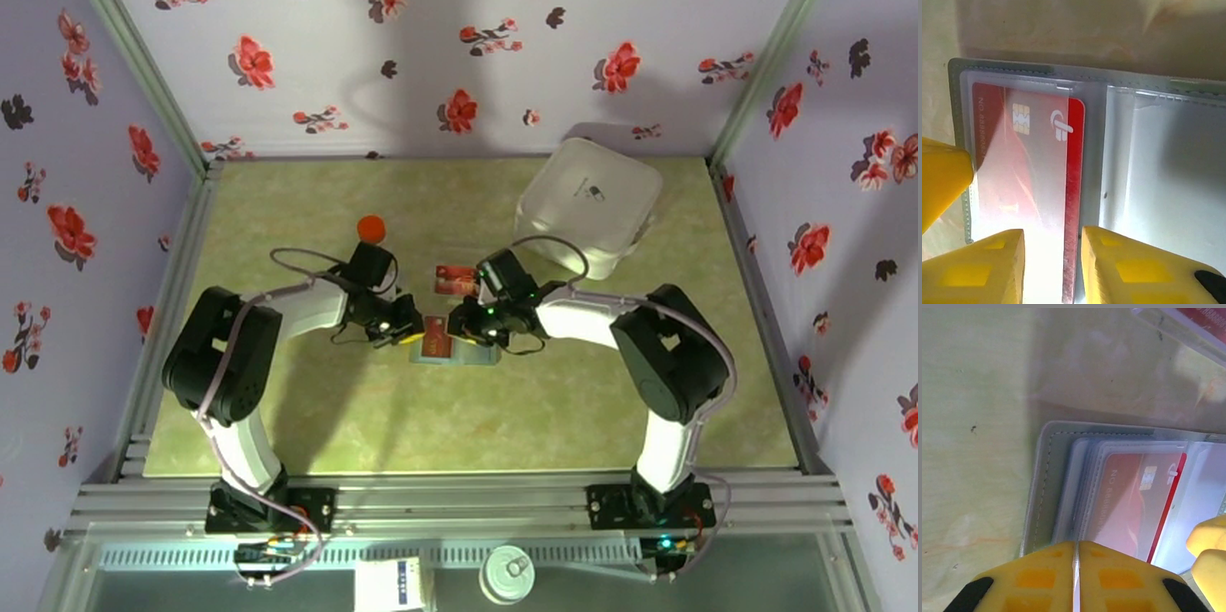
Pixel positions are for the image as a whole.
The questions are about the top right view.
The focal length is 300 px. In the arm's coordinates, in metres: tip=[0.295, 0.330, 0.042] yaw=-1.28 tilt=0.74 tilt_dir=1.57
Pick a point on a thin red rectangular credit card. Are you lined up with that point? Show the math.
Thin red rectangular credit card: pixel (1030, 162)
Spot straight below the gripper: (1084, 219)
Error right in the picture: about -0.025 m
Error up in the picture: about 0.016 m
Picture right, in the arm's axes = (cos(yaw), sin(yaw)) = (cos(-1.28), sin(-1.28)) = (0.287, -0.958)
Picture up, in the arm's axes = (-sin(yaw), cos(yaw)) = (0.958, 0.287)
Move = error right * picture right + error up * picture up = -0.025 * (0.287, -0.958) + 0.016 * (0.958, 0.287) = (0.008, 0.029) m
Goal = tip + move = (0.295, 0.330) + (0.008, 0.029) = (0.303, 0.359) m
Distance to move = sqrt(0.008^2 + 0.029^2) = 0.030 m
Lined up (within 0.02 m)? 0.030 >= 0.02, so no
